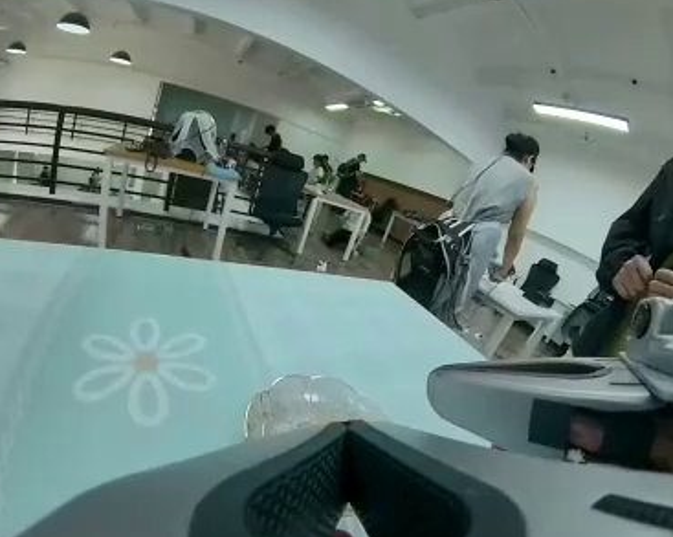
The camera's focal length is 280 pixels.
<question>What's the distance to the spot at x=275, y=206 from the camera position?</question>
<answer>The depth of the spot at x=275, y=206 is 274.1 cm.</answer>
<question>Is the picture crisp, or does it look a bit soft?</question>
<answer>A bit soft and grainy</answer>
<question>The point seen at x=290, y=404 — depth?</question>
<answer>The depth of the point seen at x=290, y=404 is 26.2 cm.</answer>
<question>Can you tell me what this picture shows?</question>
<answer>A gripper is over a pale teal tabletop with a white flower design and a clear scalloped dish, in a large room with people, desks and office chairs in the background.</answer>
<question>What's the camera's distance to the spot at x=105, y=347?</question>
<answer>The distance between the lens and the spot at x=105, y=347 is 24.5 cm.</answer>
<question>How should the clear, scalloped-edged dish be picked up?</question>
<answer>Gently, by its rim</answer>
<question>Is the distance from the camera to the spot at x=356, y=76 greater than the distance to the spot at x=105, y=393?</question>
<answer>Yep</answer>
